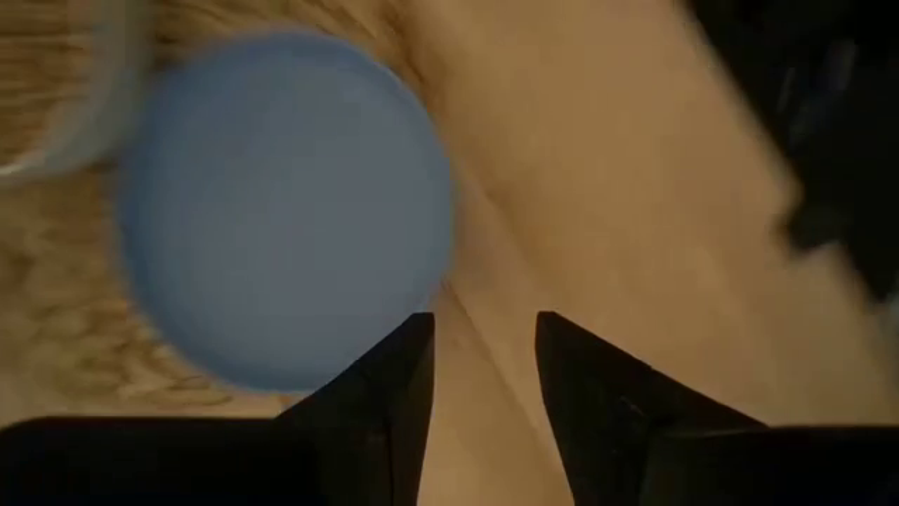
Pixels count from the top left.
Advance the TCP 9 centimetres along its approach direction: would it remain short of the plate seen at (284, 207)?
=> Yes.
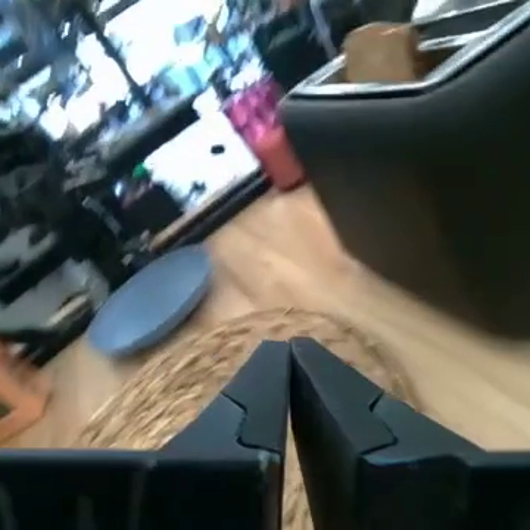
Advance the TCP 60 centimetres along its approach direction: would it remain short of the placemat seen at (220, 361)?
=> No.
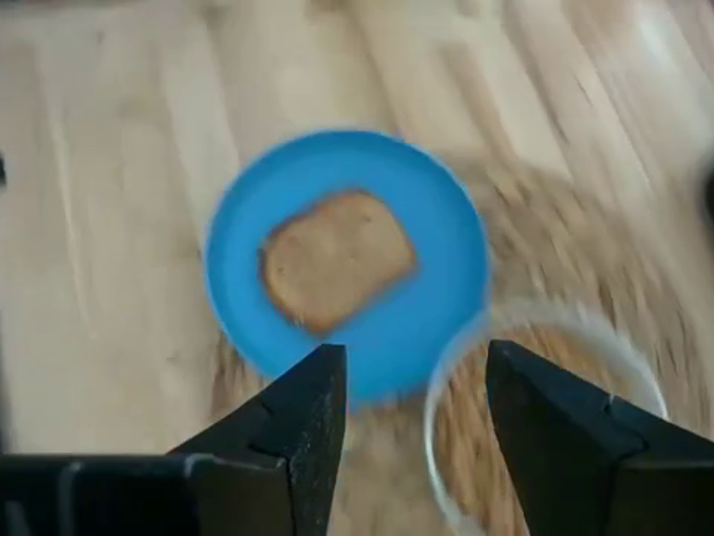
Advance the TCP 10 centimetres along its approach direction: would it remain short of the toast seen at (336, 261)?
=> Yes.
